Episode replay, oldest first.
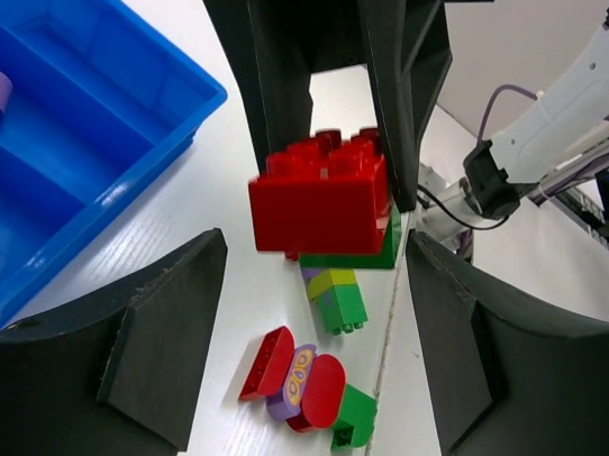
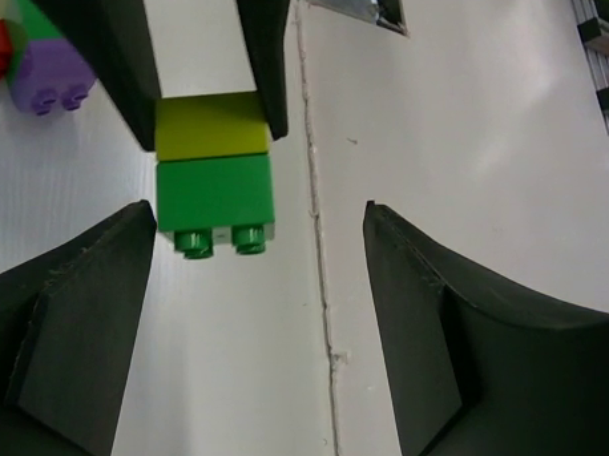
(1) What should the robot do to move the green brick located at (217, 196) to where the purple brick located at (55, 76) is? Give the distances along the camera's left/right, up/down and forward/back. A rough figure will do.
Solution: 10 centimeters left, then 5 centimeters up, then 12 centimeters forward
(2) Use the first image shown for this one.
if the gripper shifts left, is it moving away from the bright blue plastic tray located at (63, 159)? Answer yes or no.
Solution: no
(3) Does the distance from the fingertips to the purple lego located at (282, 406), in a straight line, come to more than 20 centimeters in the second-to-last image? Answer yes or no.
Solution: yes
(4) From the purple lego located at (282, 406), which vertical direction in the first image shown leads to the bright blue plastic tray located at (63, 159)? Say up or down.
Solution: up
